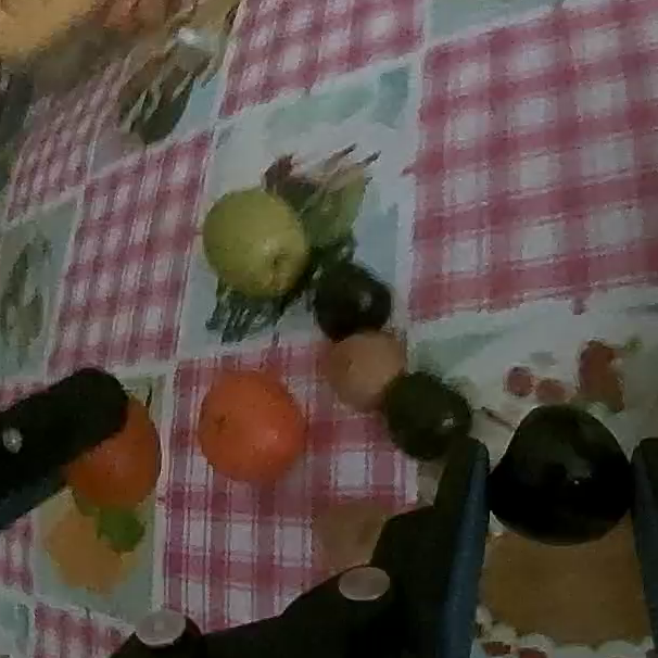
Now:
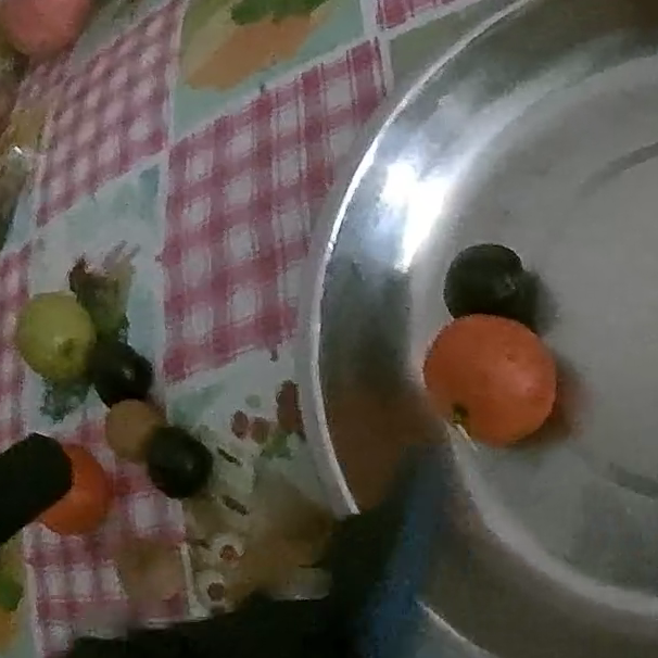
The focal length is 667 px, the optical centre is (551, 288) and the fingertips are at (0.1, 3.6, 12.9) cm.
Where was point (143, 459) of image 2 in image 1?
[378, 405]
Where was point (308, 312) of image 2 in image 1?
out of view
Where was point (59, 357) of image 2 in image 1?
[264, 268]
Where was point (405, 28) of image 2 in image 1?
out of view
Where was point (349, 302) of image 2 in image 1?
out of view
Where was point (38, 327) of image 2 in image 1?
[241, 227]
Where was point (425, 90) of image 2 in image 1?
out of view
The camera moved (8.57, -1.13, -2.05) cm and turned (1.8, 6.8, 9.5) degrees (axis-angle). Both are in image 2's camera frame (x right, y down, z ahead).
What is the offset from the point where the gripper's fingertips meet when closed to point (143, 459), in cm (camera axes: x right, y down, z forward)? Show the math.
Same point in image 1: (378, 405)
Lens distortion: too large to triangulate
Depth ≈ 21.0 cm
Right of the camera ≈ -15.3 cm
Down from the camera ≈ 6.4 cm
Offset = (right, down, depth) − fingertips = (-15.3, 6.4, 21.0) − (0.1, 3.6, 12.9) = (-15.4, 2.8, 8.1) cm
Between the fingers? no
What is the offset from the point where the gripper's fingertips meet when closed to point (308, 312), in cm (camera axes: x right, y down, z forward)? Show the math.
Same point in image 1: out of view, so can't triangulate
Depth ≈ 18.9 cm
Right of the camera ≈ -7.2 cm
Down from the camera ≈ 0.7 cm
Offset = (right, down, depth) − fingertips = (-7.2, 0.7, 18.9) − (0.1, 3.6, 12.9) = (-7.3, -2.9, 6.0) cm
Between the fingers? no
